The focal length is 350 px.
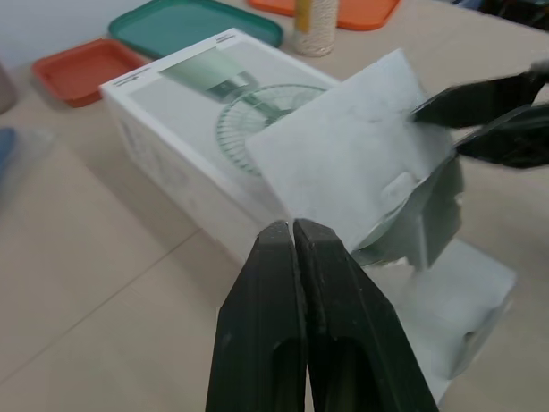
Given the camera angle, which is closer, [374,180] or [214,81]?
[374,180]

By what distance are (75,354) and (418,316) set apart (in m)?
0.247

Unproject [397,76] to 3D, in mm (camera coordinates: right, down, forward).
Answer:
(79, -83, 227)

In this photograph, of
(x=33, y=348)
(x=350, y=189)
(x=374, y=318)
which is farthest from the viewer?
(x=33, y=348)

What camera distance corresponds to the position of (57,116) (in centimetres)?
41.7

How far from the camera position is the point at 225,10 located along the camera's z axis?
1.971 feet

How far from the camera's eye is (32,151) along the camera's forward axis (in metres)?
0.380

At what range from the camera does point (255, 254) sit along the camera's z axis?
0.244ft

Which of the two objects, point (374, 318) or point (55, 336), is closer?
point (374, 318)

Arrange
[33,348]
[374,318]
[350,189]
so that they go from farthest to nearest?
[33,348]
[350,189]
[374,318]

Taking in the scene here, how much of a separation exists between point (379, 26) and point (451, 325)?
1.578 feet

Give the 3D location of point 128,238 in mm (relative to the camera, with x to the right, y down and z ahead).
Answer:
(-128, 28, 309)

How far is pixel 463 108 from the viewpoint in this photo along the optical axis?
0.220 m

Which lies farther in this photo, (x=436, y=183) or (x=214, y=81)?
(x=214, y=81)

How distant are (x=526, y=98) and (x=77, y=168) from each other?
38.5 centimetres

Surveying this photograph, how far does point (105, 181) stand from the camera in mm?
350

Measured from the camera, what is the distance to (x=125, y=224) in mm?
318

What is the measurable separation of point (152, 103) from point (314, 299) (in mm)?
249

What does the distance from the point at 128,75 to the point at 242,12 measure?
36.1 cm

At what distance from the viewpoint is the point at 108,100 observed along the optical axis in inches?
11.39

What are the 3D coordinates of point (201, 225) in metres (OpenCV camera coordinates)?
(-0.061, 0.017, 0.299)

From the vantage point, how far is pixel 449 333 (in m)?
0.248

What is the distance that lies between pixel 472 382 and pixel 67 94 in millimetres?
522
